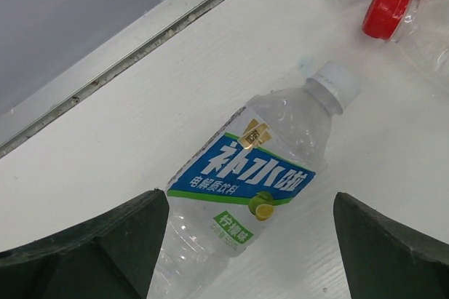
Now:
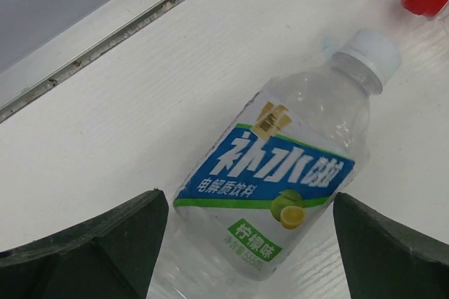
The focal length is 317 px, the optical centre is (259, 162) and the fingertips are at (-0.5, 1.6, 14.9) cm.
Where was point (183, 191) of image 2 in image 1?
[176, 184]
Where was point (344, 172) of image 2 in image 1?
[306, 181]
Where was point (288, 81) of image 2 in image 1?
[269, 102]
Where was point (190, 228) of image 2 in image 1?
[181, 215]
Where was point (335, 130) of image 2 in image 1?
[304, 146]
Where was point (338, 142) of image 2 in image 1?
[304, 157]
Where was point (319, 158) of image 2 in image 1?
[290, 170]
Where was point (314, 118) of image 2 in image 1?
[288, 135]
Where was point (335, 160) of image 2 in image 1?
[301, 172]
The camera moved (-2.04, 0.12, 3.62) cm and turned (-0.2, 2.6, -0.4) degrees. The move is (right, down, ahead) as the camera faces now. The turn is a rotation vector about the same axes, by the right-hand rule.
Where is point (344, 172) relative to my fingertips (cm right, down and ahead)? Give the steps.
Match in image 1: (306, 181)
Lens distortion: small
Without the rotation = (306, 181) rotated by (0.2, -2.6, 0.4) degrees = (291, 180)
Parallax in x = 291 - 344 = -53 px
Pixels from centre = 291 - 259 = 32 px
Depth = (focal length · move right - pixels from centre · move ahead) / parallax = (317 · (-2.04) - 32 · 3.62) / (-53) = (-646.68 - 115.84) / (-53) = -762.52 / (-53) = 14.4 cm
Right of the camera = (x - centre x) · depth / focal length = (344 - 259) · 14.4 / 317 = 3.9 cm
Down from the camera = (y - centre y) · depth / focal length = (172 - 162) · 14.4 / 317 = 0.5 cm
From the fingertips = (right, down, depth) - fingertips = (3.9, 0.5, 14.4) - (-0.5, 1.6, 14.9) = (4.4, -1.1, -0.5) cm
Would the fingertips close on that exact spot? maybe
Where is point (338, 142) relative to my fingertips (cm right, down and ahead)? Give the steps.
Match in image 1: (304, 157)
Lens distortion: small
Without the rotation = (304, 157) rotated by (0.2, -2.6, 0.4) degrees = (289, 156)
Parallax in x = 289 - 338 = -49 px
Pixels from centre = 289 - 259 = 30 px
Depth = (focal length · move right - pixels from centre · move ahead) / parallax = (317 · (-2.04) - 30 · 3.62) / (-49) = (-646.68 - 108.6) / (-49) = -755.28 / (-49) = 15.4 cm
Right of the camera = (x - centre x) · depth / focal length = (338 - 259) · 15.4 / 317 = 3.8 cm
Down from the camera = (y - centre y) · depth / focal length = (142 - 162) · 15.4 / 317 = -1.0 cm
From the fingertips = (right, down, depth) - fingertips = (3.8, -1.0, 15.4) - (-0.5, 1.6, 14.9) = (4.3, -2.6, 0.5) cm
Would the fingertips close on that exact spot? no
